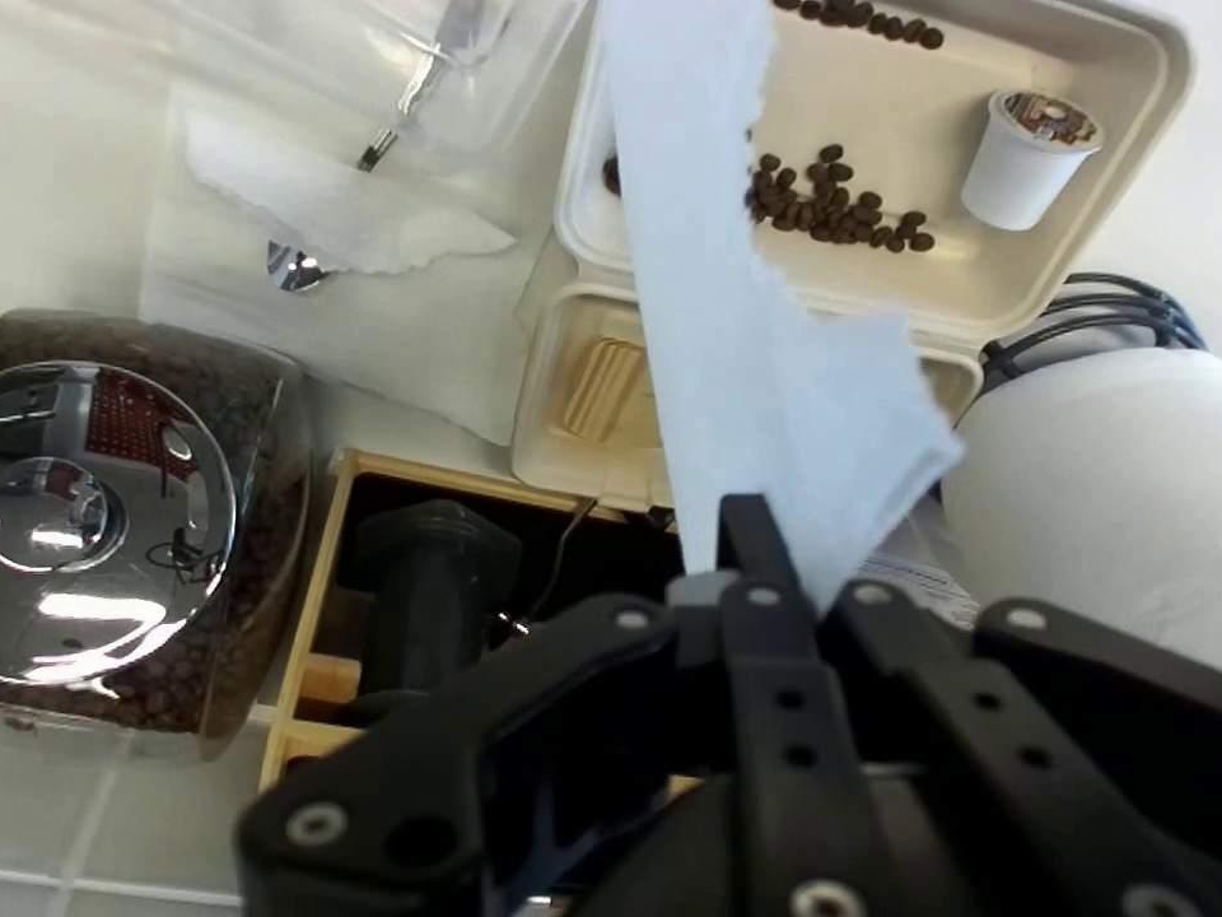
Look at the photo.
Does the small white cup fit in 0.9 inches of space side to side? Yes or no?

no

